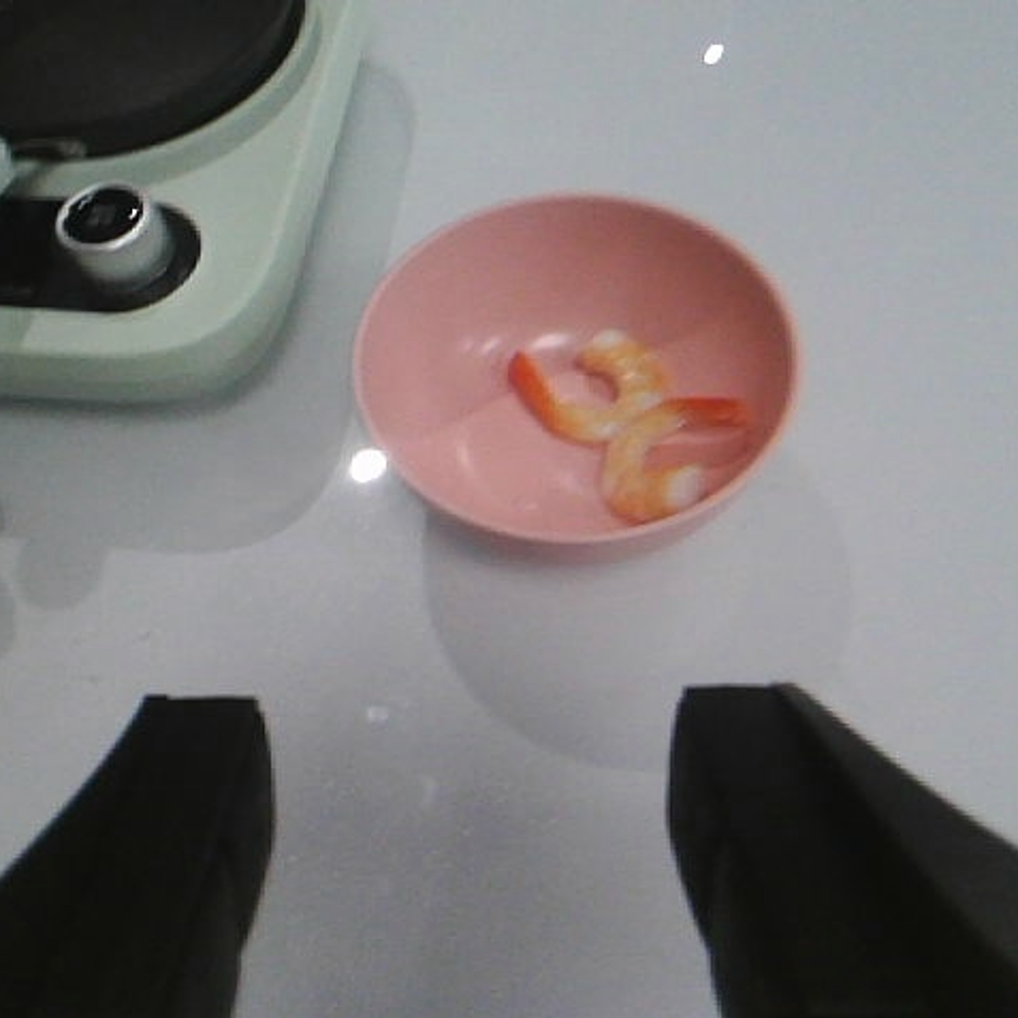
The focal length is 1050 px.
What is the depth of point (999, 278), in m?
0.375
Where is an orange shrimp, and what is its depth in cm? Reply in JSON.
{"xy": [611, 357], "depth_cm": 34.7}
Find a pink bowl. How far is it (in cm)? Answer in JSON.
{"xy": [530, 276], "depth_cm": 34.8}
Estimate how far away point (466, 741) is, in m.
0.309
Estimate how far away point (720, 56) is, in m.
0.453
